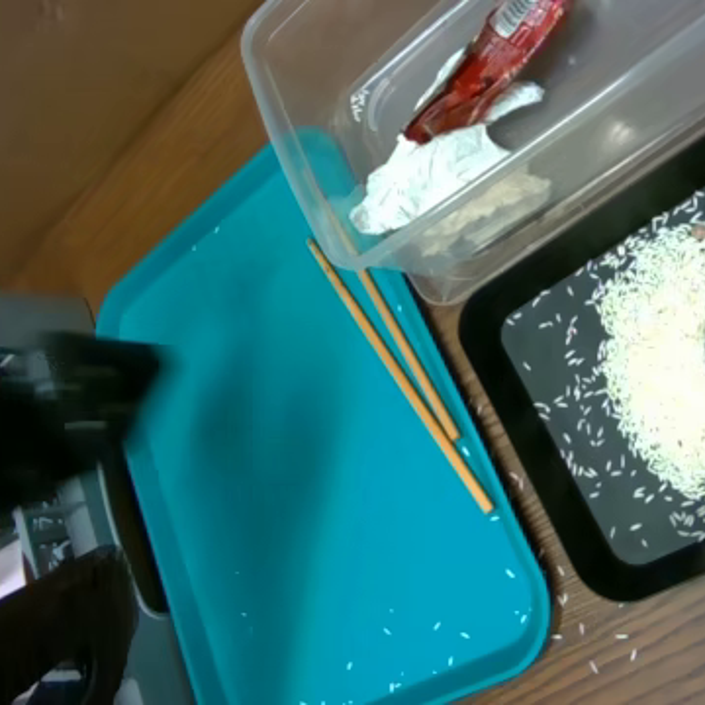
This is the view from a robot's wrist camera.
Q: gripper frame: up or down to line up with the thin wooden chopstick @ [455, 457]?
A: down
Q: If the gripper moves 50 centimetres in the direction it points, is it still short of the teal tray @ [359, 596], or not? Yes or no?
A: no
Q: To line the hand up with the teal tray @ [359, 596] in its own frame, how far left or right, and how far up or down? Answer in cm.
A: 5.3 centimetres left, 26.1 centimetres down
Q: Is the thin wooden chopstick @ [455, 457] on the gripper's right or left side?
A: right
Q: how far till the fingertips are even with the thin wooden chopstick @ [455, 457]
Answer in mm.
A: 268 millimetres
